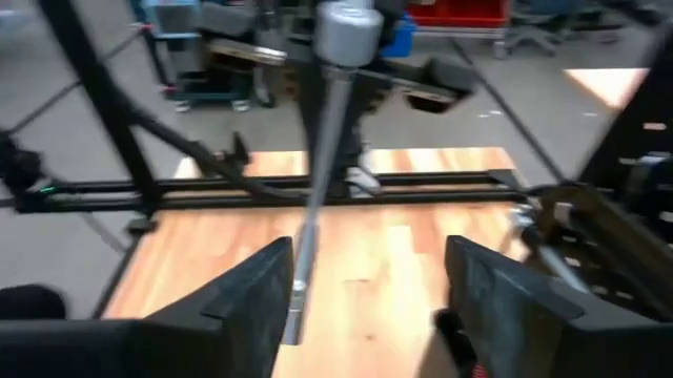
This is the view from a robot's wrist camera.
[INFO] sensor-to-pixel <194, 64> distance: 7.7 ft.
[INFO] estimated depth of pixel <274, 106>: 8.1 ft.
[INFO] pixel <639, 123> depth: 0.7 ft.
[INFO] pixel <79, 70> camera distance: 1.6 ft.
[INFO] farther from lens, pixel <27, 100> or pixel <571, 245>: Pixel <27, 100>.
[INFO] sensor-to-pixel <543, 132> distance: 7.4 ft.
[INFO] d(pixel <27, 100>, pixel <639, 123>): 11.6 ft.
